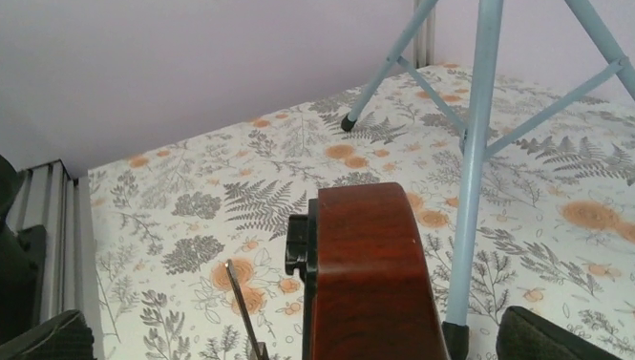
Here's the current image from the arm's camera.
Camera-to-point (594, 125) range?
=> approximately 0.556 metres
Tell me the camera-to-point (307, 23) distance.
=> approximately 0.746 metres
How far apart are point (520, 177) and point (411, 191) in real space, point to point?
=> approximately 0.122 metres
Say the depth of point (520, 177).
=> approximately 0.469 metres
